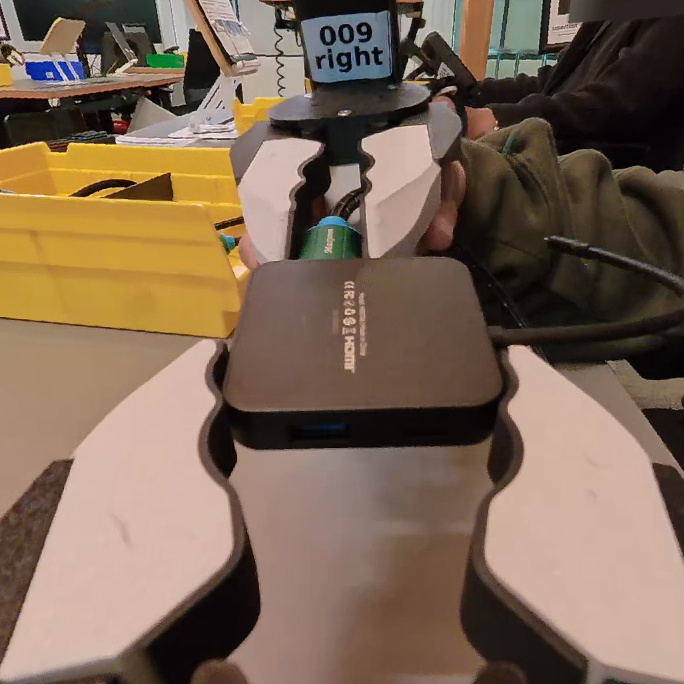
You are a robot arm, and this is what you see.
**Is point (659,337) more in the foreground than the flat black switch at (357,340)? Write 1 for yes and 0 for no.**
0

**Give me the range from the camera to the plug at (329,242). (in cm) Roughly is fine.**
17 centimeters

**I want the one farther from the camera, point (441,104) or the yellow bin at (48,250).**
The yellow bin at (48,250)

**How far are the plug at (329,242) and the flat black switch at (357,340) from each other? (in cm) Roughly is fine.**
6 centimeters

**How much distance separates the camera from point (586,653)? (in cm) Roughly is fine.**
6 centimeters

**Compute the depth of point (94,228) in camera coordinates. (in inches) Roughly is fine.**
15 inches

